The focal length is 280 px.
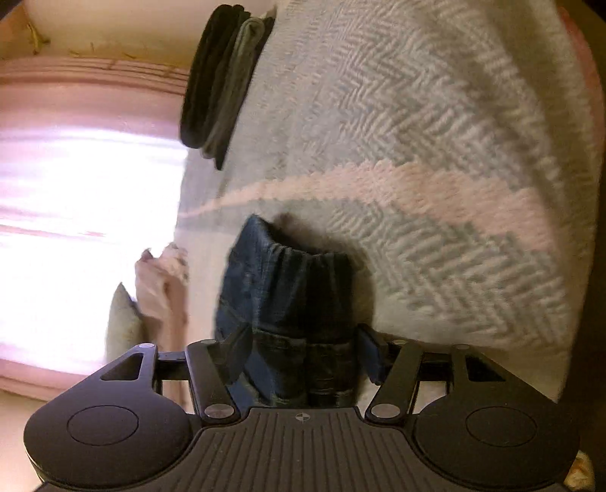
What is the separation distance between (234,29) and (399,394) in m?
0.553

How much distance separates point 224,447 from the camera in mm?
45

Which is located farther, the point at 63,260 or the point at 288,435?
the point at 63,260

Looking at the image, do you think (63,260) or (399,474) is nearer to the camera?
(399,474)

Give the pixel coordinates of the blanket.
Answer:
[436,133]

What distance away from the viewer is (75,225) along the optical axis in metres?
1.175

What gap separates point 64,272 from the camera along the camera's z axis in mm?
1210

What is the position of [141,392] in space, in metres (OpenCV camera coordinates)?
(-0.042, 0.033, 0.057)

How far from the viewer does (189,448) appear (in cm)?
4.3

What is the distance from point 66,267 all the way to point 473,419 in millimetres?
1862

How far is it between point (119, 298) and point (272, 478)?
108.1 centimetres

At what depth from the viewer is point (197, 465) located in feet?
0.128

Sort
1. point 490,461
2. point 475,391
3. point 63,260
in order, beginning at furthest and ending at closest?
point 63,260 → point 475,391 → point 490,461

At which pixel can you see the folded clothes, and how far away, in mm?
(220, 83), 415 mm

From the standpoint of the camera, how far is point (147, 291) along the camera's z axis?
80.6 cm

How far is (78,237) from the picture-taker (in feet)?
3.954

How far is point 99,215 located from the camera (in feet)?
3.960

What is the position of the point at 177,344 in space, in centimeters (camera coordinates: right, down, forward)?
(-40.6, 26.3, 79.6)

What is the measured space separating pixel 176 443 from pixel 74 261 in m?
1.773
